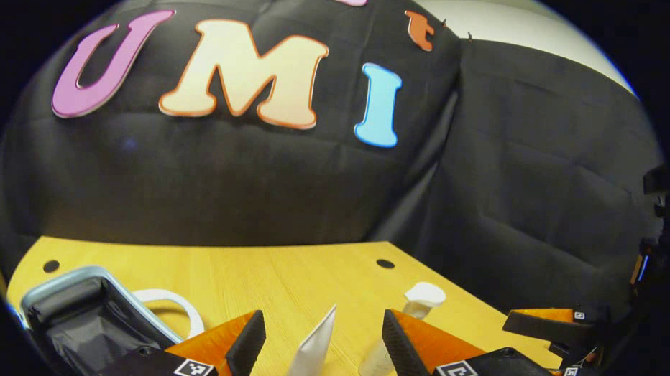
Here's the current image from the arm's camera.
the spot at pixel x=403, y=185 depth (from camera) (mm): 748
camera range to the spot at pixel x=493, y=81 (mm): 636
camera range to the spot at pixel x=182, y=227 (mm): 414
the spot at pixel x=336, y=359-the spot at pixel x=463, y=136 closer to camera: spot at pixel x=336, y=359
camera-to-spot at pixel x=441, y=142 distance (mm): 796
